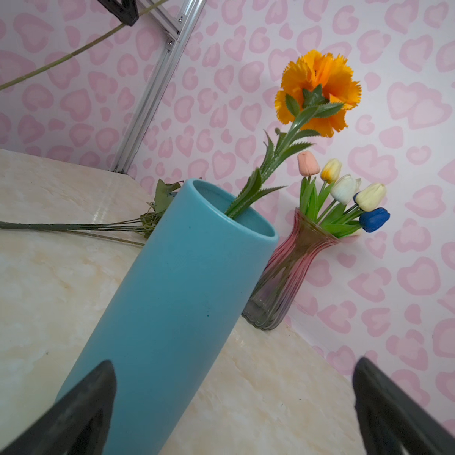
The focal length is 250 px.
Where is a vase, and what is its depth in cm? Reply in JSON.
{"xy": [173, 311], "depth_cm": 14.9}
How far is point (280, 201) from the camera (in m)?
0.617
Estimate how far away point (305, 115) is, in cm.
22.7
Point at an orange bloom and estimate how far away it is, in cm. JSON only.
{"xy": [317, 70], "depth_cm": 23.5}
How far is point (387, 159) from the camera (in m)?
0.527
